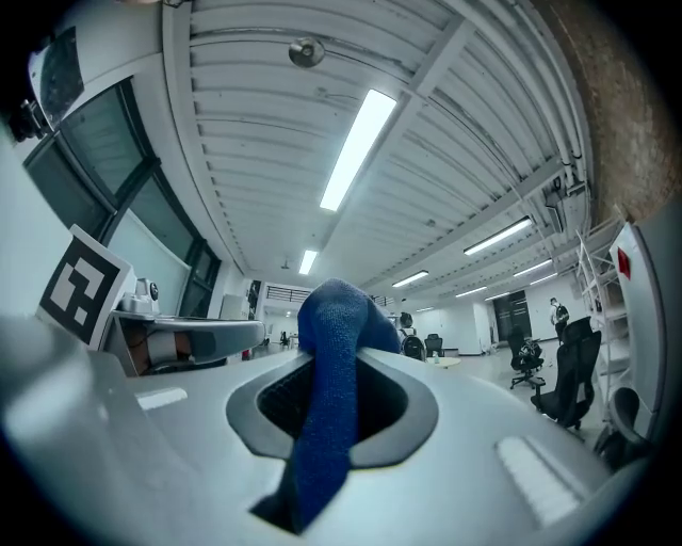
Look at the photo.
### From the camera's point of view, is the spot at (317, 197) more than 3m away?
nope

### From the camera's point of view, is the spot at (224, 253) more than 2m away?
yep

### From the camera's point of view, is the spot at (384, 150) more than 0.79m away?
yep

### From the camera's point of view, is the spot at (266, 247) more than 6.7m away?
nope

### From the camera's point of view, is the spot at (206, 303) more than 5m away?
nope

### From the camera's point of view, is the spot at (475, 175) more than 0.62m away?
yep

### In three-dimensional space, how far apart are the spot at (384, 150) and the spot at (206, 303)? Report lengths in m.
approximately 3.80m

